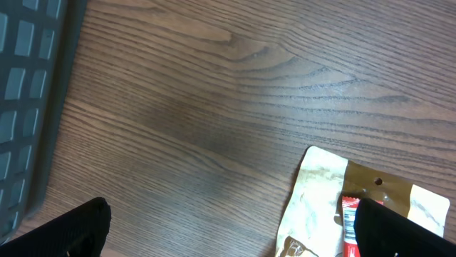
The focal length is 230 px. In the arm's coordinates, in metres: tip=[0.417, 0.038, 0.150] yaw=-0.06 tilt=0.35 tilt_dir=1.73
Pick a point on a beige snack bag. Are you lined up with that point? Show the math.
Beige snack bag: pixel (333, 178)
Spot straight below the gripper: (240, 144)
Error right in the image ≈ 0.098 m
Error up in the image ≈ -0.032 m
Image right, in the arm's axes = (cos(yaw), sin(yaw)) = (cos(-0.06), sin(-0.06)) = (0.998, -0.060)
Image up, in the arm's axes = (-sin(yaw), cos(yaw)) = (0.060, 0.998)
Move = error right * image right + error up * image up = 0.098 * (0.998, -0.060) + (-0.032) * (0.060, 0.998) = (0.096, -0.038) m
New position = tip + move = (0.417, 0.038) + (0.096, -0.038) = (0.513, 0.000) m
Length of the move = sqrt(0.096^2 + (-0.038)^2) = 0.103 m
Lined up (within 0.02 m)? 0.103 >= 0.02, so no
